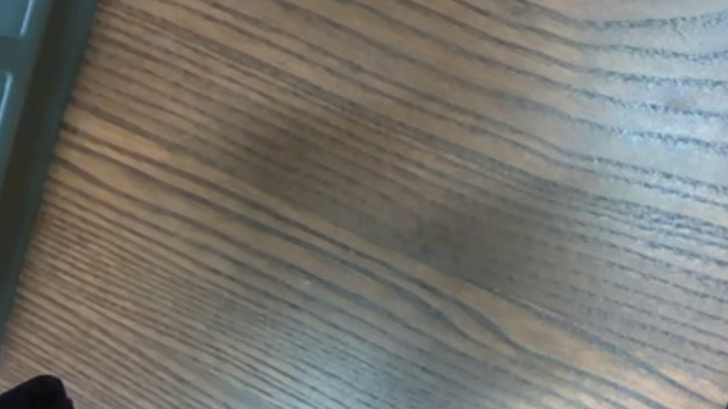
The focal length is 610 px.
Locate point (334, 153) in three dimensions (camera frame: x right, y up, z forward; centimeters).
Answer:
(-0.9, 1.7, 20.3)

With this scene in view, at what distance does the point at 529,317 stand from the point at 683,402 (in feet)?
0.183

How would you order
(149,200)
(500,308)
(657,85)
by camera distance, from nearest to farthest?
(657,85) < (500,308) < (149,200)

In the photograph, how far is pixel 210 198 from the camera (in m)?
0.215

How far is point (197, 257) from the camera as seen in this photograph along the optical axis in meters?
0.220

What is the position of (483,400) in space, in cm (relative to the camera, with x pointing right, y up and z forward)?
(4.1, -6.6, 20.6)

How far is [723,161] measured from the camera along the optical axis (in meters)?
0.178

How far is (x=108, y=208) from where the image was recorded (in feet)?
0.735

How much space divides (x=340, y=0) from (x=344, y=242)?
79 mm

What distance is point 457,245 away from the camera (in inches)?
7.84

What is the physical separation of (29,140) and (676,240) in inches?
8.05

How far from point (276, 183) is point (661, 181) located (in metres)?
0.123

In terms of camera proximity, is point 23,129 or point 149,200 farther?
point 149,200

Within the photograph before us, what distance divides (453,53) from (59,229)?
0.156 meters

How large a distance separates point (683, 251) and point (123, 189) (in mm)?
189

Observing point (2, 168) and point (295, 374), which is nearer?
point (2, 168)

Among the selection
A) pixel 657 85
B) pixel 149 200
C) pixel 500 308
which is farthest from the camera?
pixel 149 200

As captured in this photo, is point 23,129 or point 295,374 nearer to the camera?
point 23,129

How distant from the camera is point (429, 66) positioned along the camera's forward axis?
0.629ft

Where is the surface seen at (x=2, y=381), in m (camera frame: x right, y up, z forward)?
(-0.142, -0.070, 0.246)

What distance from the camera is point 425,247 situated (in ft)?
0.661

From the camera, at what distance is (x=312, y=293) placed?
21.3 centimetres

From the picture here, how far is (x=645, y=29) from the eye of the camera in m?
0.177
